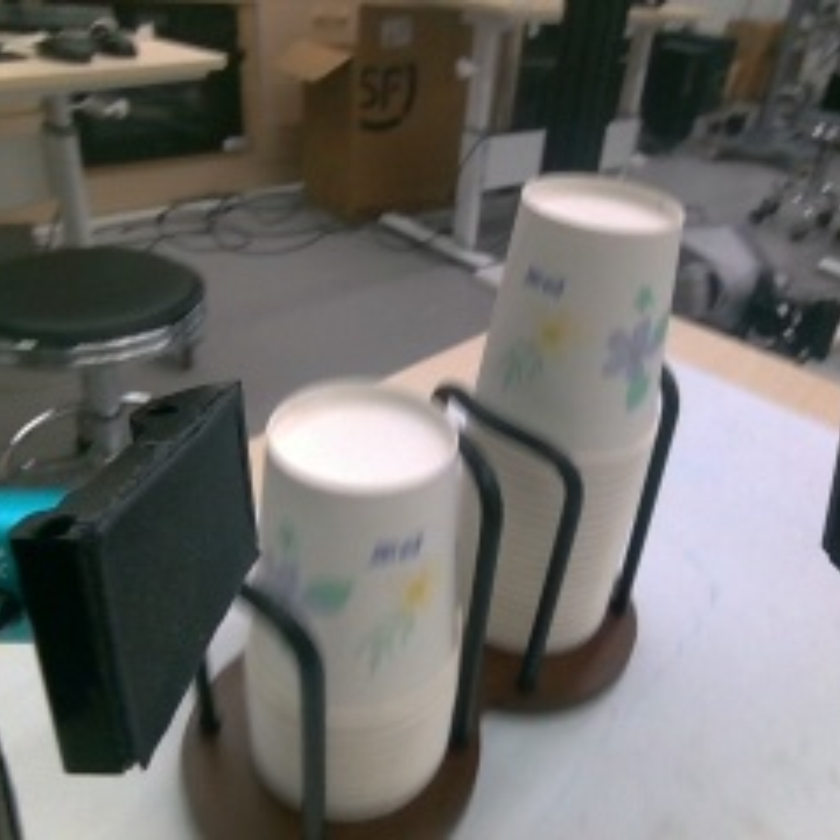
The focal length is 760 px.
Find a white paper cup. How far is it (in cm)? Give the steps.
Location: (579, 330)
Endpoints: (500, 294), (667, 331)
Size in pixels = √((667 − 500)² + (331 − 294)²) = 171 px
Real size ≈ 5.7 cm
Depth = focal length × real size / size in pixels = 760 × 5.7 / 171 = 25.3 cm
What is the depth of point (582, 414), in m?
0.254
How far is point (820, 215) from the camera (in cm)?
300.5
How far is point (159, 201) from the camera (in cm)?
244.7
